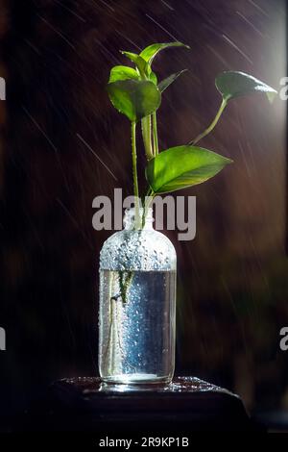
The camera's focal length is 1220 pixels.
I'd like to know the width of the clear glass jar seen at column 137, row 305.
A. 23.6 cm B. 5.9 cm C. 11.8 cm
B.
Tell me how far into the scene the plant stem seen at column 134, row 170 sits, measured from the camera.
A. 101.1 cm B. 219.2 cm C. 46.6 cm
A.
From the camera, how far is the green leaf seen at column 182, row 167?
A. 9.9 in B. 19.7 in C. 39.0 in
C.
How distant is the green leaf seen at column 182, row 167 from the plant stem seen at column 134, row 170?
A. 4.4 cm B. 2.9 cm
A.
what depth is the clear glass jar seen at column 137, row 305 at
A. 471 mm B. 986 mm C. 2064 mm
B.
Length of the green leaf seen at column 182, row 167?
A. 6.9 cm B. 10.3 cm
A.
